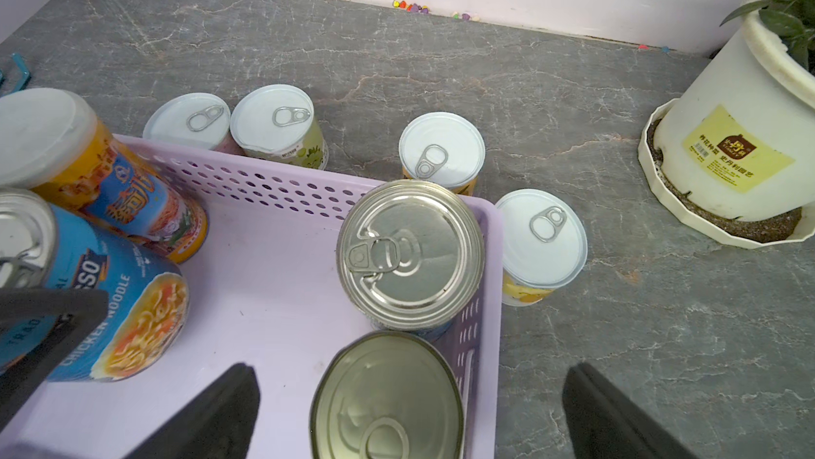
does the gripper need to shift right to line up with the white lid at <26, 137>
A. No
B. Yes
A

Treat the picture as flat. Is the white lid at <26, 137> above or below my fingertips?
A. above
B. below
A

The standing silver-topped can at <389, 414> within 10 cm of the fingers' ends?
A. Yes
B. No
A

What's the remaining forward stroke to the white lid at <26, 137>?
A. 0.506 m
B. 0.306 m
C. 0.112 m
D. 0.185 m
C

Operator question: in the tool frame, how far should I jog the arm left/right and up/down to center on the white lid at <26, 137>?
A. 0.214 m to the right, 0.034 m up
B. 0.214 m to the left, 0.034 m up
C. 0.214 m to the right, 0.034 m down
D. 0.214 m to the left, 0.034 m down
B

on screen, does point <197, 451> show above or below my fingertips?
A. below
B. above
A

